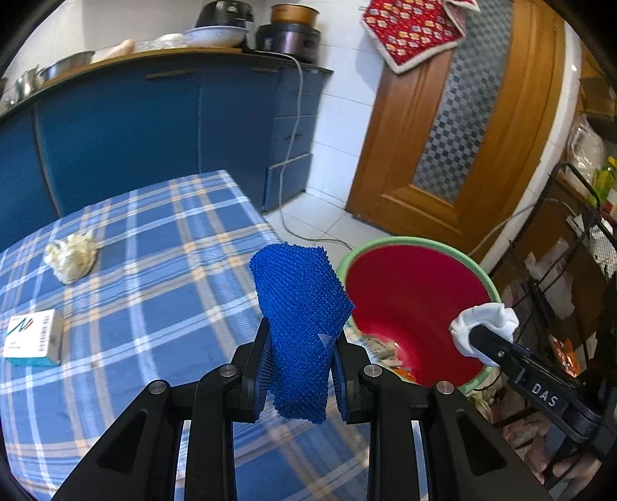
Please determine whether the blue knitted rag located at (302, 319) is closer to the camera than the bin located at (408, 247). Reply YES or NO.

YES.

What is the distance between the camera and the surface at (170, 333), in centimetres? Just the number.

16.1

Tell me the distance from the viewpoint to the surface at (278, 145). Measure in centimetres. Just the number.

100.2

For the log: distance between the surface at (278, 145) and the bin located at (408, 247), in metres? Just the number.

0.881

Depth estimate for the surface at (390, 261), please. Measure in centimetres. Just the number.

36.0

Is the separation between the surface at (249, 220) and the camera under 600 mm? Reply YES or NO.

YES.

